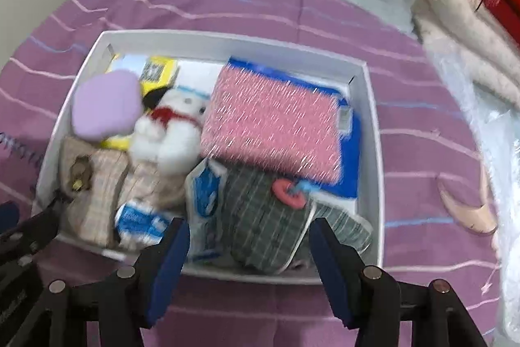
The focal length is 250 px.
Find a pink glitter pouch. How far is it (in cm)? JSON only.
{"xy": [268, 120], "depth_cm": 17.6}
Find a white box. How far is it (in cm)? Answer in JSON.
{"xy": [344, 73], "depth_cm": 23.0}
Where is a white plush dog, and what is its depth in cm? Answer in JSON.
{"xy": [166, 136], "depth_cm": 15.5}
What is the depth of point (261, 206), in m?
0.15
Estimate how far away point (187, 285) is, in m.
0.15
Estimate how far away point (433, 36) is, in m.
0.42
